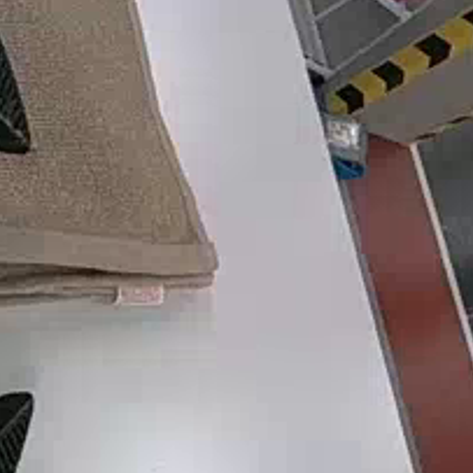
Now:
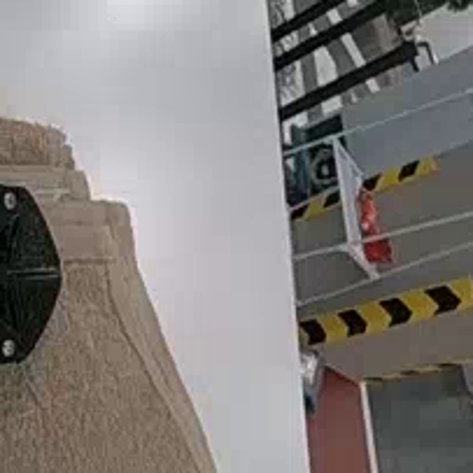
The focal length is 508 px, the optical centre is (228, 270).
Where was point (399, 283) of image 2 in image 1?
[433, 15]
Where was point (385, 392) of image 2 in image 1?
[440, 151]
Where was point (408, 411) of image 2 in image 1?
[467, 166]
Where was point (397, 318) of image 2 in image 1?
[436, 56]
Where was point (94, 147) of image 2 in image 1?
out of view
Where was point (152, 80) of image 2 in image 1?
out of view
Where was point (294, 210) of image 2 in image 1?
out of view
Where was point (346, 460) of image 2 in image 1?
[406, 218]
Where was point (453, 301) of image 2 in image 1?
out of view
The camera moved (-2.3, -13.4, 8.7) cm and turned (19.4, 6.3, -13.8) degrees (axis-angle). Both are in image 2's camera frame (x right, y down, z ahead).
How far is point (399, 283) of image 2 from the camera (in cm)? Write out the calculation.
Same point in image 1: (433, 15)
Lens distortion: small
Without the rotation = (433, 15) rotated by (-19.4, -6.3, 13.8) degrees = (385, 251)
Shift in y = 251 - 283 = -32 px
Pixels from centre = 251 - 270 = -19 px
Depth = (focal length × move down - pixels from centre × move ahead) / shift = (508 × (-13.4) - (-19) × 8.7) / (-32) = (-6807.2 - (-165.3)) / (-32) = -6641.9 / (-32) = 207.6 cm
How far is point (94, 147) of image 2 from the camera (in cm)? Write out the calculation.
Same point in image 1: out of view, so can't triangulate
Depth ≈ 29.2 cm
